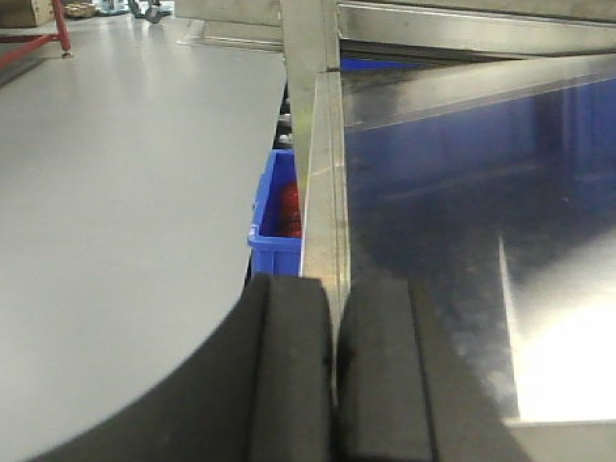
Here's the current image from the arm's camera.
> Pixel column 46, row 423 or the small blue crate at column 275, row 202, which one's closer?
small blue crate at column 275, row 202
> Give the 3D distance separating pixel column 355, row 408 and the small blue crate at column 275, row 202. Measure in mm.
991
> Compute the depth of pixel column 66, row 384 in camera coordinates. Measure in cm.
131.3
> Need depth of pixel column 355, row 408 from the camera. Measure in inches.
3.2
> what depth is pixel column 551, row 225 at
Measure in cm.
38.0
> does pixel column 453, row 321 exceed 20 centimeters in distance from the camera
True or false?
true
